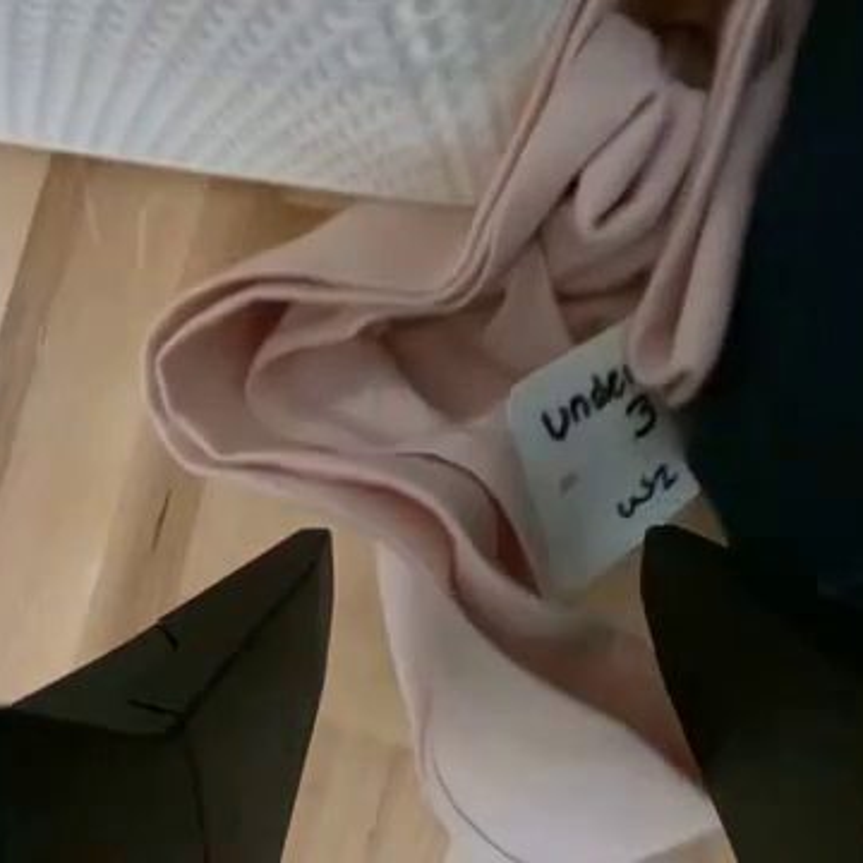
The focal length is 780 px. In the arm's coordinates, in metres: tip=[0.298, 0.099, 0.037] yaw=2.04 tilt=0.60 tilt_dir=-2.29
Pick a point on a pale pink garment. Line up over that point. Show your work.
Pale pink garment: at (346, 394)
Going straight down, the gripper lands at: (485, 576)
Error right in the image ≈ -0.024 m
Error up in the image ≈ 0.031 m
Image right, in the arm's axes = (cos(yaw), sin(yaw)) = (cos(2.04), sin(2.04)) = (-0.452, 0.892)
Image up, in the arm's axes = (-sin(yaw), cos(yaw)) = (-0.892, -0.452)
Move = error right · image right + error up · image up = -0.024 · (-0.452, 0.892) + 0.031 · (-0.892, -0.452) = (-0.017, -0.035) m
Target = tip + move = (0.298, 0.099) + (-0.017, -0.035) = (0.281, 0.064) m
Distance to move = √((-0.017)² + (-0.035)²) = 0.039 m
Lined up to begin with (within 0.02 m)? 0.039 ≥ 0.02, so no
